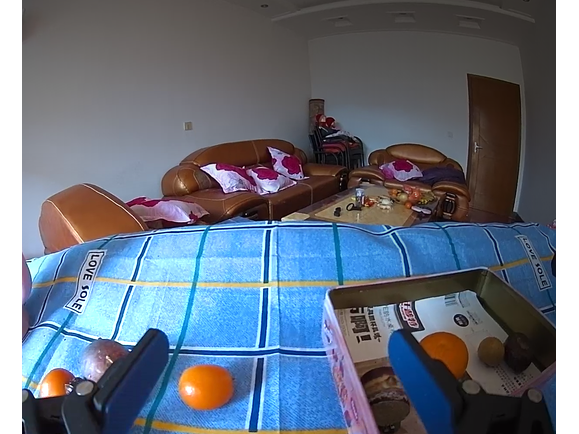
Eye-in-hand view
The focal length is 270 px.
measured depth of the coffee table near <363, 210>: 164.9 centimeters
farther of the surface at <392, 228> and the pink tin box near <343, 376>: the surface at <392, 228>
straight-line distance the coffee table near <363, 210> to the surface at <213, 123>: 194.9 centimeters
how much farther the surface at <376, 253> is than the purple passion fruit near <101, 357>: 14.9 centimeters
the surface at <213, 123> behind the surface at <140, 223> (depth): 180.6 centimeters
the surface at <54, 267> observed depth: 27.2 centimeters
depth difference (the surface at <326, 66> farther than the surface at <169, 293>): 376.0 centimeters
